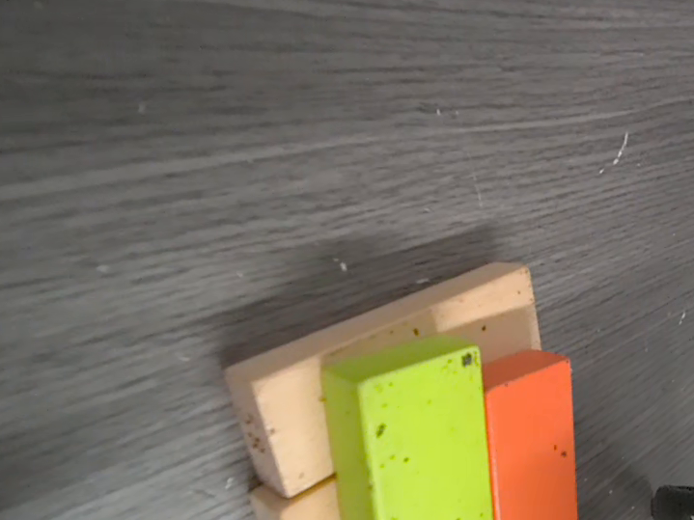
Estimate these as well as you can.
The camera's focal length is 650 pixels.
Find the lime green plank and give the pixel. (419,499)
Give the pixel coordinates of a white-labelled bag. No white-labelled bag visible
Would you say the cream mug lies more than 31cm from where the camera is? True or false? Not in this picture
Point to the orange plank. (532,487)
